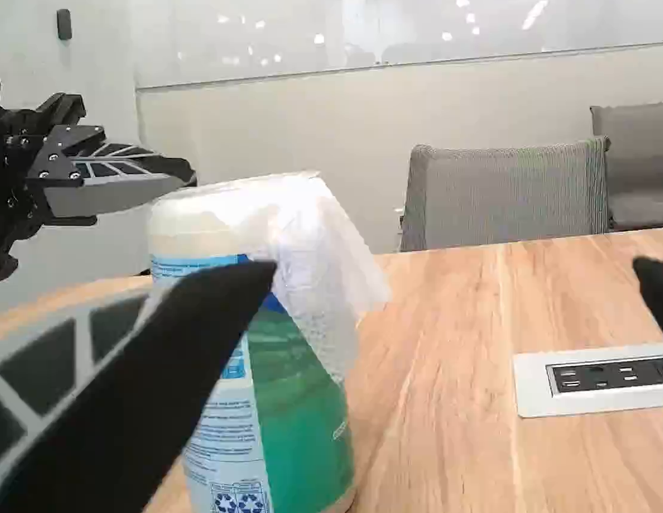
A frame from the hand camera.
Check: the surface at (271, 347) nearer than 0.2 metres to camera? Return JSON.
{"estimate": false}

Estimate the camera's range to the surface at (538, 80). [m] Return JSON.
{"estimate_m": 2.52}

What's the camera's distance to the surface at (500, 225)? [m] Return JSON.
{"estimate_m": 1.18}

Is the surface at (57, 41) nearer the camera than the surface at (246, 155) is? Return JSON.
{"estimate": true}

Quick check: how far is the surface at (271, 347) from the surface at (57, 41)? [m] Return JSON.
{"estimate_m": 2.45}

In this image, which is closer: the surface at (364, 199) or the surface at (533, 190)? Return JSON.
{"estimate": "surface at (533, 190)"}

Could you tell me how far apart the surface at (364, 199) and the surface at (533, 190) really are? [m] Return JSON.
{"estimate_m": 1.78}

